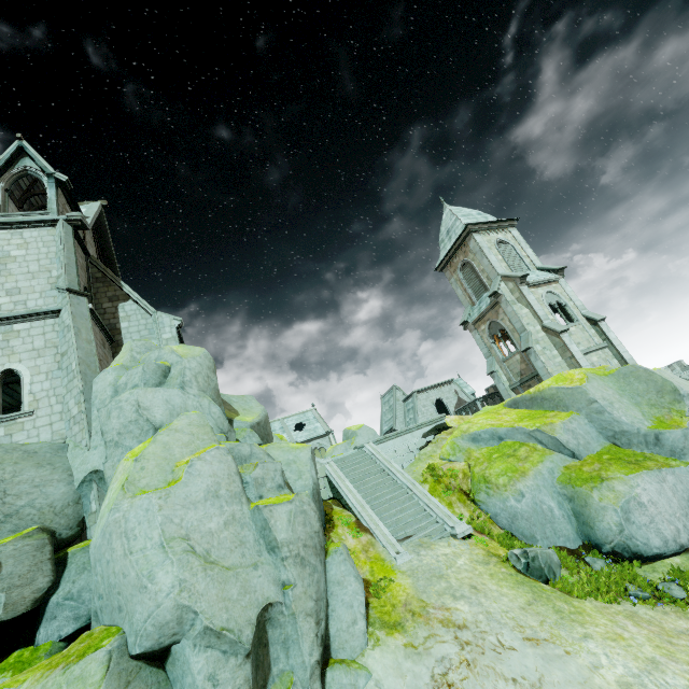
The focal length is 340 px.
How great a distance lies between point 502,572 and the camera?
11.0 m

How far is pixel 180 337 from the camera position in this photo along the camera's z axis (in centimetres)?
2006

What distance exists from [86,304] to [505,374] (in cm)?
2722

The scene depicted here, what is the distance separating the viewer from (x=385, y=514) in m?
14.1

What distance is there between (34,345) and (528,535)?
68.0 feet

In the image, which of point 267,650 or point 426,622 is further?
point 426,622

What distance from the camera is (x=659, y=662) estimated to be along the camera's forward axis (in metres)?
7.91

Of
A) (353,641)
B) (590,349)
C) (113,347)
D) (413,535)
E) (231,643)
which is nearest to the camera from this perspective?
(231,643)

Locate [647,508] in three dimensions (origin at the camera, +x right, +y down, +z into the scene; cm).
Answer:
(1083, 587, 1231)

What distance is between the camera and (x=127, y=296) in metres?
18.8

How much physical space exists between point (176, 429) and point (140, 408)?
2.38m

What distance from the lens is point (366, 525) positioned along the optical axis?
44.8 ft

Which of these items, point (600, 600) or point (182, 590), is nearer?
point (182, 590)

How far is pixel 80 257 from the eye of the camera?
59.5 feet

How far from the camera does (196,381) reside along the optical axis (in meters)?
12.7

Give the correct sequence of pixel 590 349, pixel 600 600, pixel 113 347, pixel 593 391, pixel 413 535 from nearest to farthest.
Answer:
pixel 600 600 → pixel 413 535 → pixel 593 391 → pixel 113 347 → pixel 590 349

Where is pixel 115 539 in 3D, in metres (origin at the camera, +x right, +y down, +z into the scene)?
(-4.61, 3.94, 6.95)

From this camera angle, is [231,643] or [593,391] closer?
[231,643]

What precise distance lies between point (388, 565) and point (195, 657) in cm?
704

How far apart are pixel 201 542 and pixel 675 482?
54.3 feet

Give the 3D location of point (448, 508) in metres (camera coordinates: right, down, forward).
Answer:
(4.50, 7.11, 14.93)

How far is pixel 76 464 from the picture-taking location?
1139 centimetres

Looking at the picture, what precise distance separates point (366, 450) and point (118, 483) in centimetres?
1288
